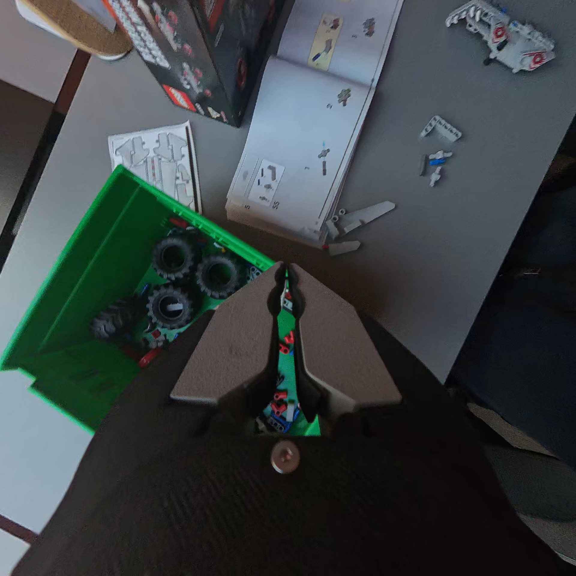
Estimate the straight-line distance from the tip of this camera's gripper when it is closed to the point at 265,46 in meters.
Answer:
0.308

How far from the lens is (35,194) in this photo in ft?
1.043

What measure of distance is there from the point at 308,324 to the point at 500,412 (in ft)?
1.538

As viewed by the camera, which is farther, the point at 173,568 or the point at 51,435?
the point at 51,435

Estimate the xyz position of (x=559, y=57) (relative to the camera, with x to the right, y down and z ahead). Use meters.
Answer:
(0.320, -0.272, 0.285)

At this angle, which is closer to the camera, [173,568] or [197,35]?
[173,568]

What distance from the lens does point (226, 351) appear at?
0.078 meters

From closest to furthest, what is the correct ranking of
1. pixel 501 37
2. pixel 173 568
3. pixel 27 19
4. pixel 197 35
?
1. pixel 173 568
2. pixel 197 35
3. pixel 501 37
4. pixel 27 19

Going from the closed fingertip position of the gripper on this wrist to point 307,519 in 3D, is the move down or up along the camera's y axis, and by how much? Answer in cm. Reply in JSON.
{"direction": "down", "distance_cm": 5.5}

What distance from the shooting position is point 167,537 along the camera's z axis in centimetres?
4.0

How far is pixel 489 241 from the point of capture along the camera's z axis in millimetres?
293

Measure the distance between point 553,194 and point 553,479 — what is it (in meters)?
0.429

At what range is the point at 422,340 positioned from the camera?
29.8 cm

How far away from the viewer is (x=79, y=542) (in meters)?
0.039

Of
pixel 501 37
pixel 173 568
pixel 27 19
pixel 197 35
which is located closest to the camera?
pixel 173 568

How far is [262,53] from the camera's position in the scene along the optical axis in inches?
11.44

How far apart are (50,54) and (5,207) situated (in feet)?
0.682

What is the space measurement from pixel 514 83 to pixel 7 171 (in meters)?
0.648

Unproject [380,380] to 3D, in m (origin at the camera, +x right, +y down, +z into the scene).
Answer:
(0.027, 0.027, 0.069)

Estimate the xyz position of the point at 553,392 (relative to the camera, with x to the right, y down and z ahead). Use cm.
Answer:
(30.7, 12.0, 27.9)

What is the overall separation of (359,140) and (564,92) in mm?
243

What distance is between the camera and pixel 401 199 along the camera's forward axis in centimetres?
29.7

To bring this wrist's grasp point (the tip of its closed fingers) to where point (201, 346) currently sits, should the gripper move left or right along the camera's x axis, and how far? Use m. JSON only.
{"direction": "left", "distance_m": 0.028}

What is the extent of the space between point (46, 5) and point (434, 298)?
0.464m

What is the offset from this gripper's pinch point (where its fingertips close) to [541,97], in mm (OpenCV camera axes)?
(301, -211, 135)

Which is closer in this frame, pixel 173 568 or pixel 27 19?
pixel 173 568

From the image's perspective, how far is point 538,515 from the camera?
1.211ft
